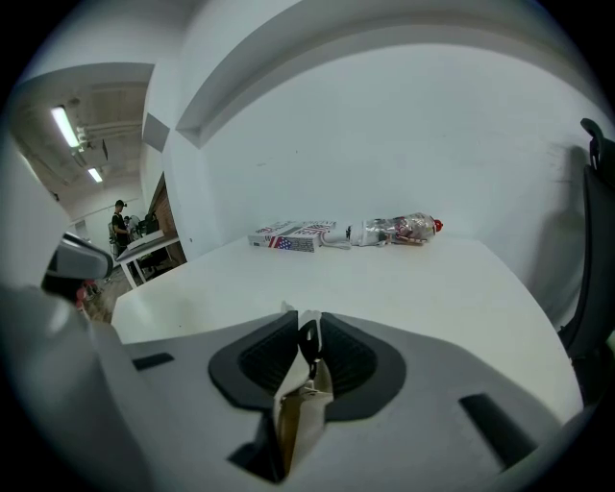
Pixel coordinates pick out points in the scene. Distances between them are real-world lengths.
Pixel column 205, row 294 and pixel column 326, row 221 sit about 394 millimeters from each other.
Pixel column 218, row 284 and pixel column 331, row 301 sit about 223 millimeters from each other.
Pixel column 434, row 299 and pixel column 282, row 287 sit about 225 millimeters from each other.
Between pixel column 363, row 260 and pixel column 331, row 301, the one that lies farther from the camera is pixel column 363, row 260.
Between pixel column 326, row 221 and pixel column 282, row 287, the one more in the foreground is pixel column 282, row 287.
